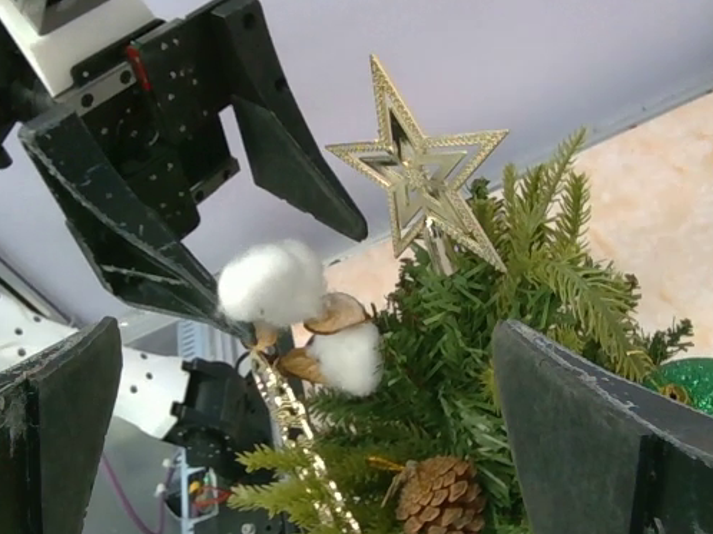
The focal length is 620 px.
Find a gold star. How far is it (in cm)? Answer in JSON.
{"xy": [421, 165], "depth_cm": 23.5}
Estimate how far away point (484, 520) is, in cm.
25.6
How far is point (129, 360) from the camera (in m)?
0.576
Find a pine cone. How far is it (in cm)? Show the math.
Position in the image: (441, 501)
Opposite edges: (401, 493), (482, 509)
Apparent size = sqrt((482 - 401)^2 + (509 - 493)^2) = 83 px
Physical size: about 3.3 cm
Depth = focal length * physical size / apparent size = 620 * 3.3 / 83 = 24.7 cm
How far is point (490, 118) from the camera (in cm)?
82.7
